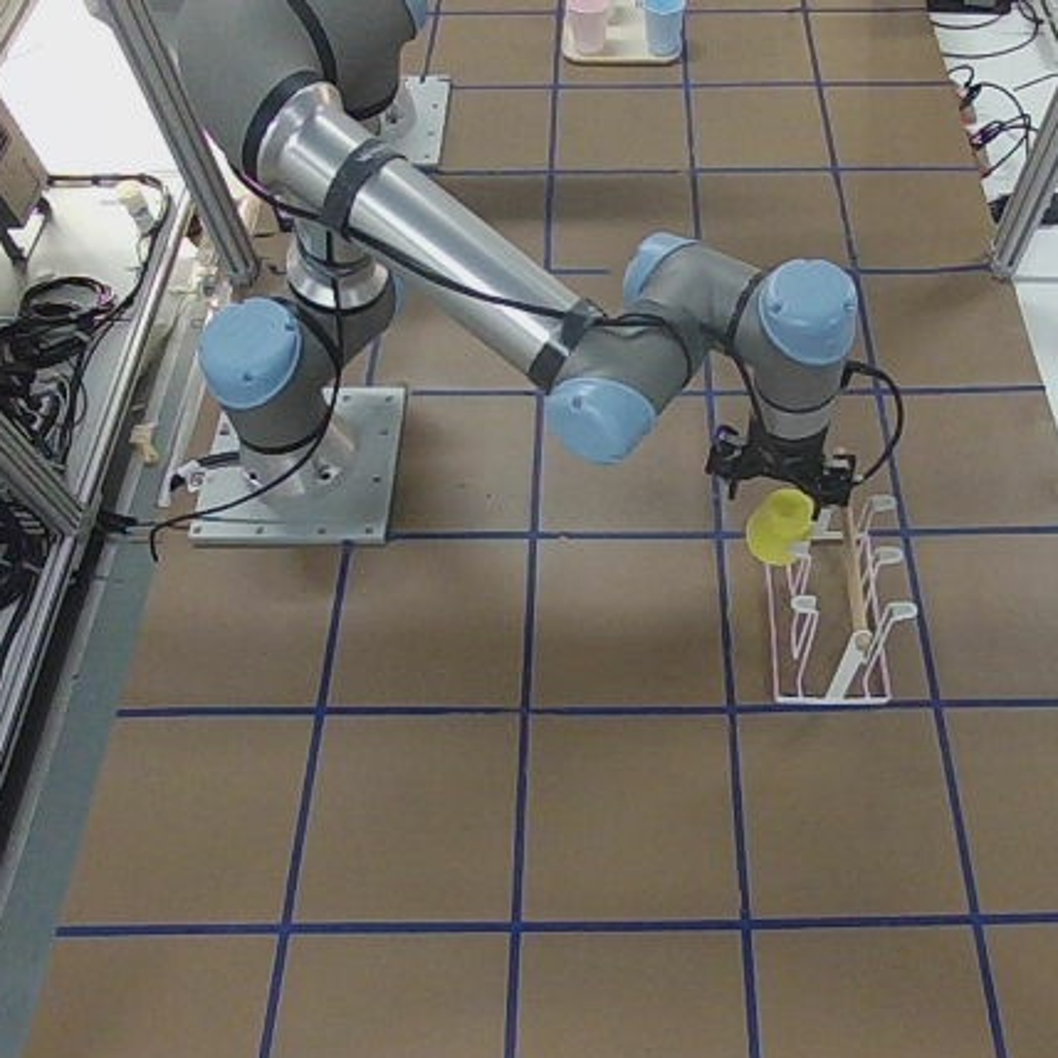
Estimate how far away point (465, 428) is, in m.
1.267
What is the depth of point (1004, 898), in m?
0.954
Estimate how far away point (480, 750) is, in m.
1.038
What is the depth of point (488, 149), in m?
1.570
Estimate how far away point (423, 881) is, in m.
0.970
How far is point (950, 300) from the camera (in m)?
1.387
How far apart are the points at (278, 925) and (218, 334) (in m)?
0.650
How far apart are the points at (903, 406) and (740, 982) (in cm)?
79.5
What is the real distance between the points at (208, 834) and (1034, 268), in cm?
148.8
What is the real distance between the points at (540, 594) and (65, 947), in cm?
62.5
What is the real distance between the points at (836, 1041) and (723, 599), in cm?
49.8
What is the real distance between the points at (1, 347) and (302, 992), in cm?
197.3
